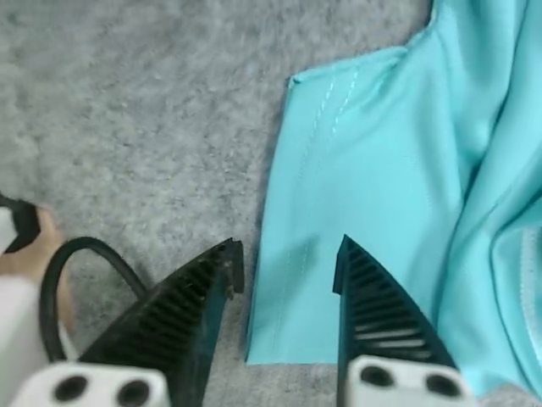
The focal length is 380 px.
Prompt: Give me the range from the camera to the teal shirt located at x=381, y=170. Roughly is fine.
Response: 0.12 m.

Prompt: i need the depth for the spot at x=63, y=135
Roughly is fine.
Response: 0.11 m.

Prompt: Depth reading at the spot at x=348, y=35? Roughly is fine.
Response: 0.11 m.

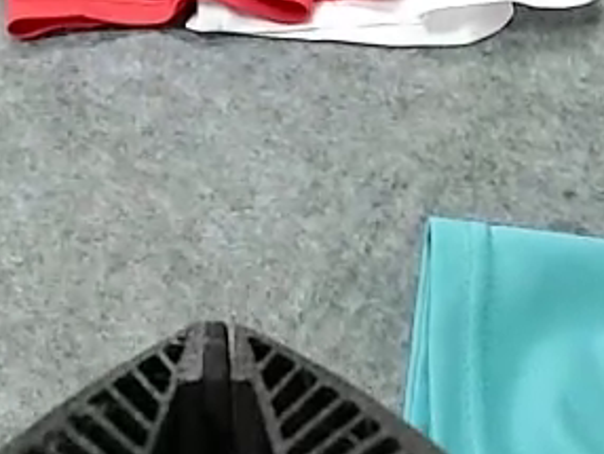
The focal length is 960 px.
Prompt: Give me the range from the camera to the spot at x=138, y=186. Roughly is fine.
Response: 0.34 m.

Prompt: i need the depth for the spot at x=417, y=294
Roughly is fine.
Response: 0.31 m.

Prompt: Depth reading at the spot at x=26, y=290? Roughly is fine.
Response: 0.32 m.

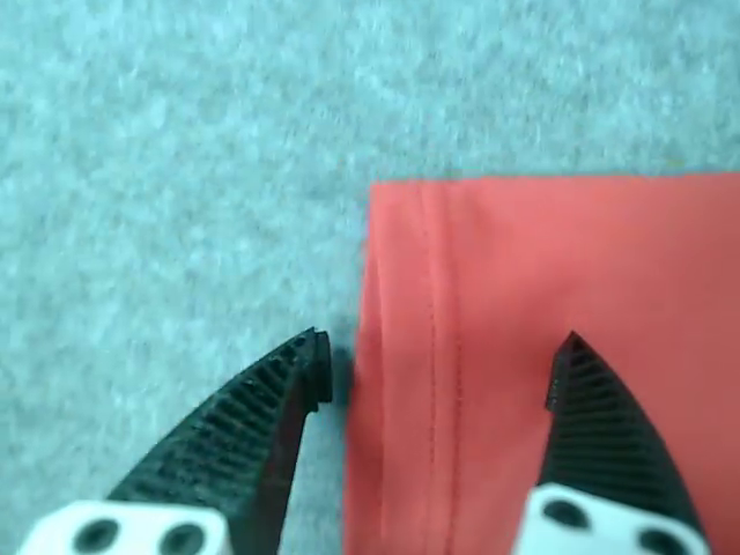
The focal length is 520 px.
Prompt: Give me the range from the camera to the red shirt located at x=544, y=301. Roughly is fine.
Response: 0.13 m.

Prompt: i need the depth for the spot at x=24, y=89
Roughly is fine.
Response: 0.16 m.

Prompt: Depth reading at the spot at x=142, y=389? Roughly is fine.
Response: 0.15 m.

